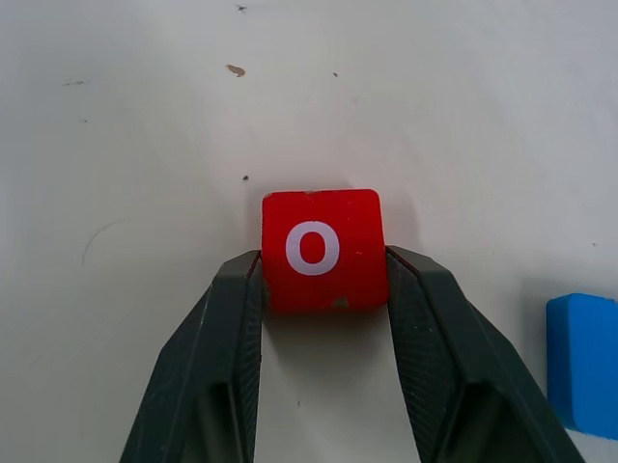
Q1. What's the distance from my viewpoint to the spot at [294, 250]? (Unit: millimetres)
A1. 95 mm

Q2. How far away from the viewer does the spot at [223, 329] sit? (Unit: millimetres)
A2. 65 mm

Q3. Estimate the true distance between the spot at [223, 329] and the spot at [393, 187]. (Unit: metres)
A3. 0.071 m

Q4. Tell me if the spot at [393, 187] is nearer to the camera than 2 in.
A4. No

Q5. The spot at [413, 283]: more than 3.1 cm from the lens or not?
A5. Yes

